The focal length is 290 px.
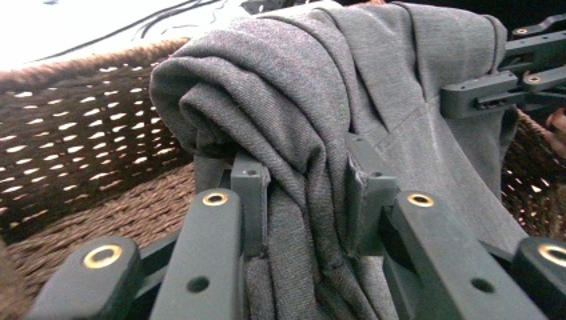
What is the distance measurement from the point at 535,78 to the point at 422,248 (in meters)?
0.190

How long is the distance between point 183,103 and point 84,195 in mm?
175

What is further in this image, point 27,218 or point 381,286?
point 27,218

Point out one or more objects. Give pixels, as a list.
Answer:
- grey folded cloth (347, 94)

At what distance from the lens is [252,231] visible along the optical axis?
8.7 centimetres

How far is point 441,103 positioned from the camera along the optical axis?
0.189m

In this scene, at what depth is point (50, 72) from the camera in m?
0.143

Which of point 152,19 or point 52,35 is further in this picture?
point 152,19

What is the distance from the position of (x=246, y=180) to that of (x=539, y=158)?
30.2 cm

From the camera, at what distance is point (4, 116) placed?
0.143 meters

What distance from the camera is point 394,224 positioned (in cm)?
7.7

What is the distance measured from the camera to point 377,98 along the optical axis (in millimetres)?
162

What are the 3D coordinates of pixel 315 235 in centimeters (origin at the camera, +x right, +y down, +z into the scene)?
(1.1, 2.5, 9.6)

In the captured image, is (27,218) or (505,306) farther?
(27,218)

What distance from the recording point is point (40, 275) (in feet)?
0.615

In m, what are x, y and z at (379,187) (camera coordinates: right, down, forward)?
(0.027, 0.008, 0.081)

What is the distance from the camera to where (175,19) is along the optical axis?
4.083 feet

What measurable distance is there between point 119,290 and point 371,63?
0.158 metres
